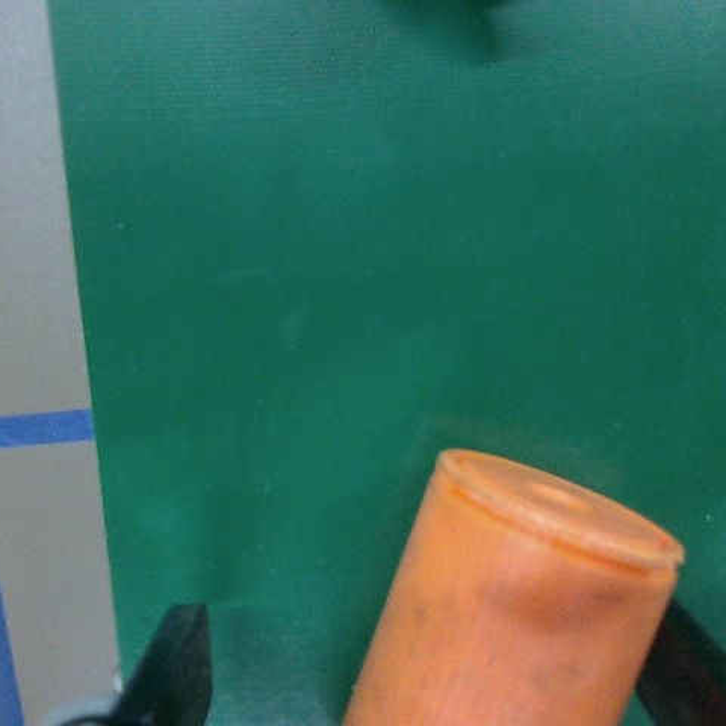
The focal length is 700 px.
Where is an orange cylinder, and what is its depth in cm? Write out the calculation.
Pixel: (533, 589)
Endpoints: (395, 581), (638, 669)
Size in the image = sqrt((638 - 395)^2 + (669 - 581)^2) = 258 px
Real size: about 4.7 cm
Depth = focal length * real size / size in the image = 700 * 4.7 / 258 = 12.8 cm
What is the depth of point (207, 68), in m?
0.140
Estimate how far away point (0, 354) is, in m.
0.220
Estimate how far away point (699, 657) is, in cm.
11.8
